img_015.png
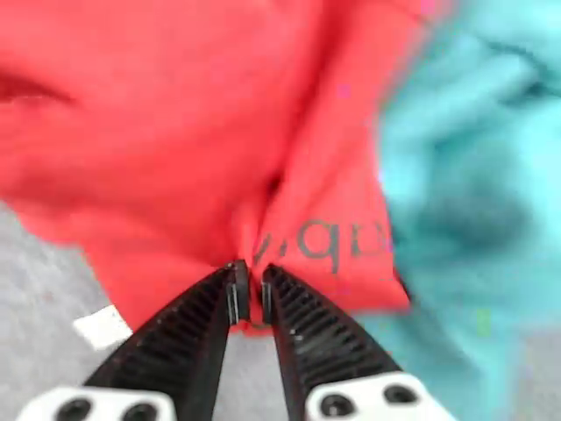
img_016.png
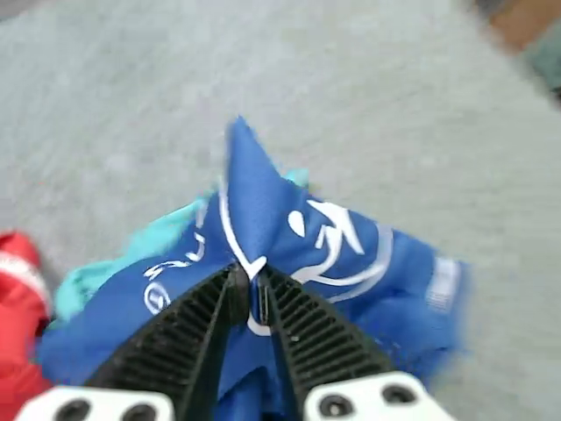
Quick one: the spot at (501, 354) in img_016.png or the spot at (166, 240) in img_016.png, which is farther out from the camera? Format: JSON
{"value": "spot at (501, 354) in img_016.png"}

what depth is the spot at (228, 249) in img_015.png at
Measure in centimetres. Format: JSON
{"value_cm": 15.4}

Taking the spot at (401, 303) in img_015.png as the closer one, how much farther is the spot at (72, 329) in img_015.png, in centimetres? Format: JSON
{"value_cm": 2.4}

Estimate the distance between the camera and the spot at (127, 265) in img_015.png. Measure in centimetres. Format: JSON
{"value_cm": 15.2}

